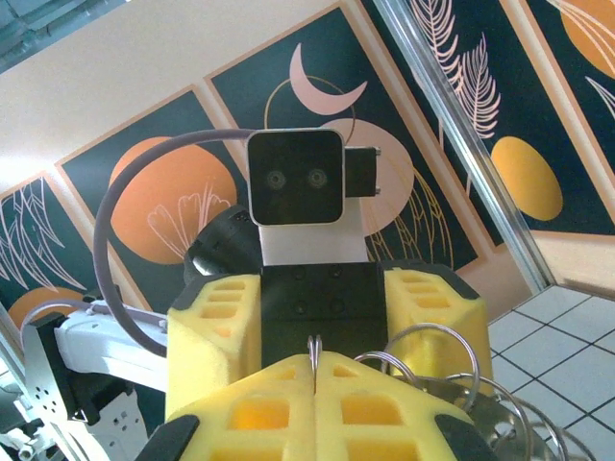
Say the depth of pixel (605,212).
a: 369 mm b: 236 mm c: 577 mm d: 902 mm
c
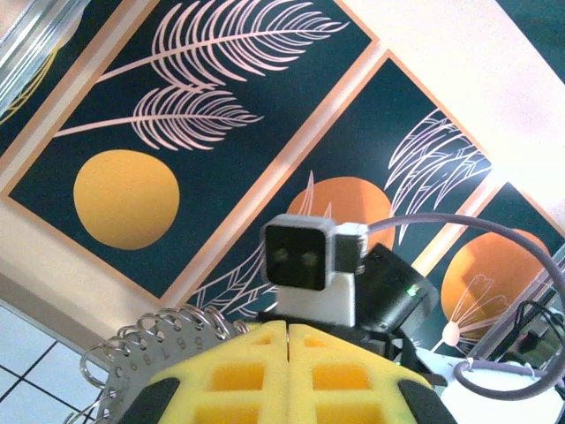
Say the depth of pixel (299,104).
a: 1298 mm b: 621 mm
b
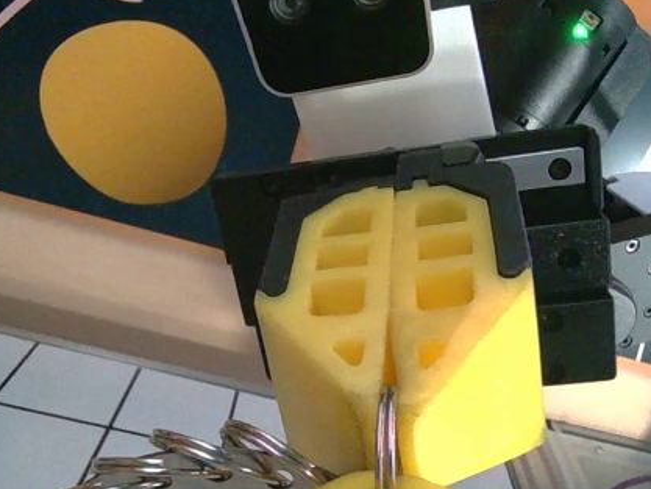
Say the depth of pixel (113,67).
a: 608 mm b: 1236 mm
a
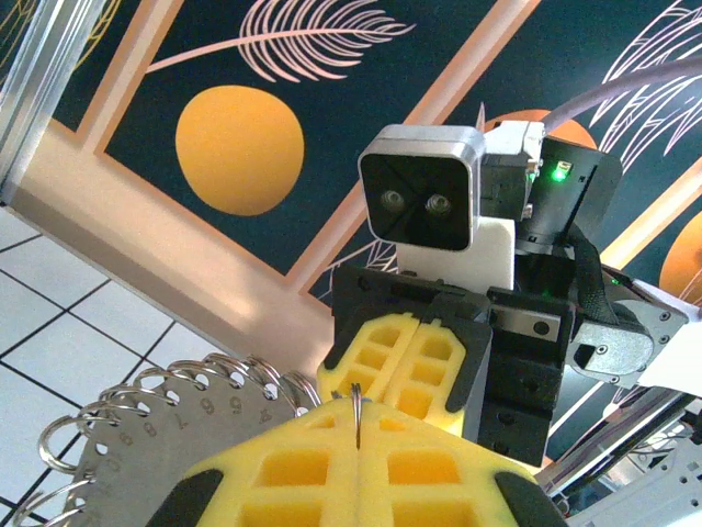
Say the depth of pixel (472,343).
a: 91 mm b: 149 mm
b
